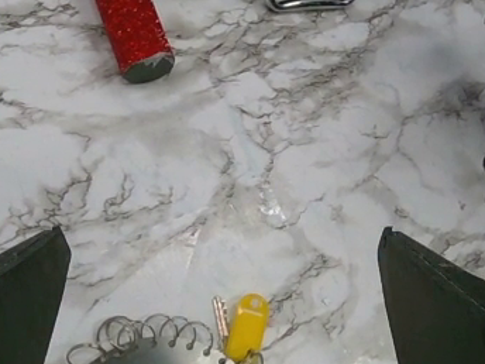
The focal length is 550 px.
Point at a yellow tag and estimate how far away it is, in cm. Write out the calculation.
Position in the image: (251, 311)
Endpoints: (239, 360), (258, 295)
Apparent size = √((258 − 239)² + (360 − 295)²) = 68 px
Actual size ≈ 4.2 cm
Depth = focal length × actual size ÷ apparent size = 550 × 4.2 ÷ 68 = 34.0 cm
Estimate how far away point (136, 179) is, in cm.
37.4
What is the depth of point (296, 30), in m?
0.485
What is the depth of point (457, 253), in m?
0.458
